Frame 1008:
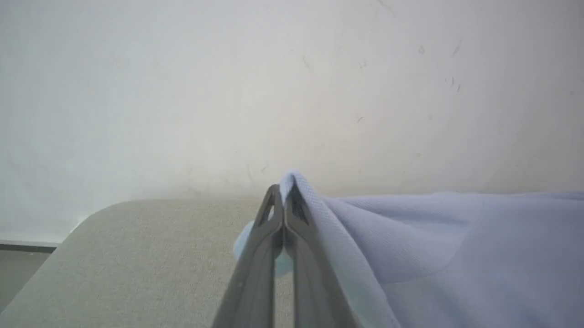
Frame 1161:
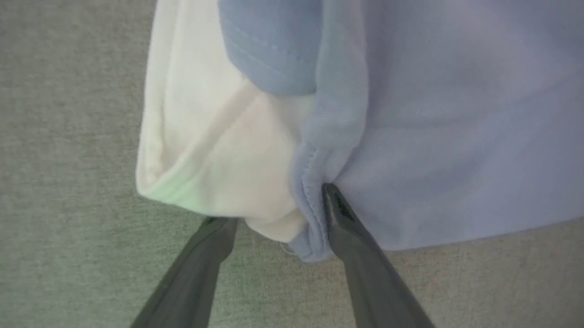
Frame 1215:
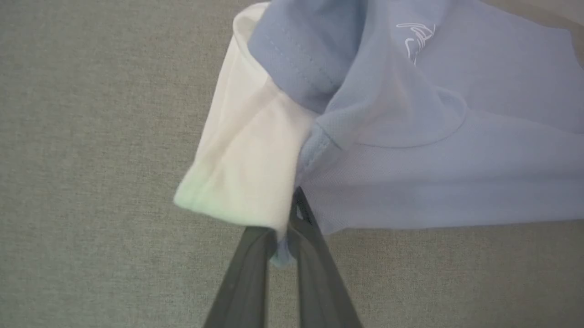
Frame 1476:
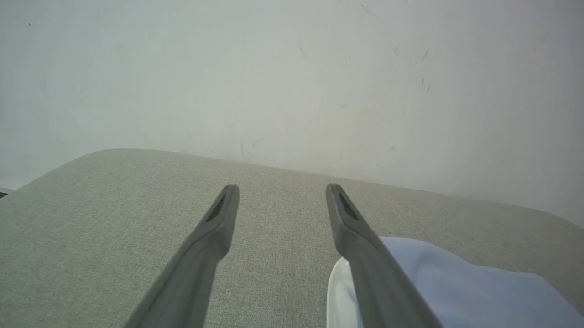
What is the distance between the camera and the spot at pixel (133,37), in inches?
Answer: 19.9
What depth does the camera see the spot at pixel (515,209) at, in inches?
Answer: 15.6
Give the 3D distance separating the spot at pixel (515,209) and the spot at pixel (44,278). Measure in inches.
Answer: 26.5
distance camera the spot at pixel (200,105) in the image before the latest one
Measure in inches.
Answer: 6.7
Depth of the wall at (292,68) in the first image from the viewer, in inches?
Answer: 16.4
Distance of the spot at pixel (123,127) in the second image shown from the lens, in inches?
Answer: 3.3
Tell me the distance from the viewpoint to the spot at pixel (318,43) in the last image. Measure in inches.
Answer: 19.1
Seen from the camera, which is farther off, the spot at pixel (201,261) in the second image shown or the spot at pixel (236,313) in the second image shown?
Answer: spot at pixel (236,313) in the second image shown
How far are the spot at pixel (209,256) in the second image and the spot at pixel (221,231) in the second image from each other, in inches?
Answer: 0.4
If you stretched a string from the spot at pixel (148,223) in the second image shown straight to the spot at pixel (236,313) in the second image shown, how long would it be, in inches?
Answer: 2.1
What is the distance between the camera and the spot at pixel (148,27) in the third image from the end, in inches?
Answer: 3.2
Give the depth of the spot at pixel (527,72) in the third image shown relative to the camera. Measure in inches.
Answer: 9.6
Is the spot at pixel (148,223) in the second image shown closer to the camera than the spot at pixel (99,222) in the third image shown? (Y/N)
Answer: Y
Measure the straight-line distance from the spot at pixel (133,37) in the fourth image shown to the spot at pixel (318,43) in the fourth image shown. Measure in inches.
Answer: 16.7
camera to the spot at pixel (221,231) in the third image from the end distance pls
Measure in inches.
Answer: 3.0
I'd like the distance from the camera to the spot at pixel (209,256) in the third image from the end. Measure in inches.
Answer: 2.7
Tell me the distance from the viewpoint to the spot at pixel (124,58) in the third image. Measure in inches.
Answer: 6.7
